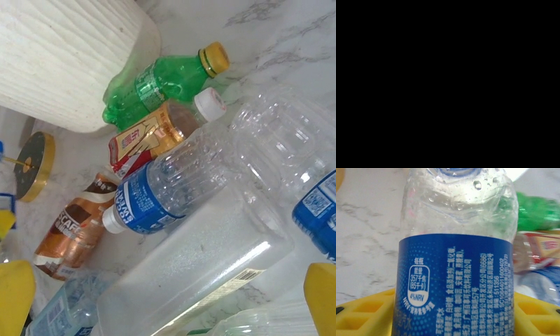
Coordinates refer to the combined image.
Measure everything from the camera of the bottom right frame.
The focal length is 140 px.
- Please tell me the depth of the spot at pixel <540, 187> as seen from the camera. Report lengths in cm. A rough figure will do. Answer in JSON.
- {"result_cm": 32}
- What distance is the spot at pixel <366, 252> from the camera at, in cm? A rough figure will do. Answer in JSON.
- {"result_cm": 18}
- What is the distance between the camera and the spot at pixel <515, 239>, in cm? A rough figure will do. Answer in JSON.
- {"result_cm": 20}
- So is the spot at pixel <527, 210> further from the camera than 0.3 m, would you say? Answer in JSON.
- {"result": false}
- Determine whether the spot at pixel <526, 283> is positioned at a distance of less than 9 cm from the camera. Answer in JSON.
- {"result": false}
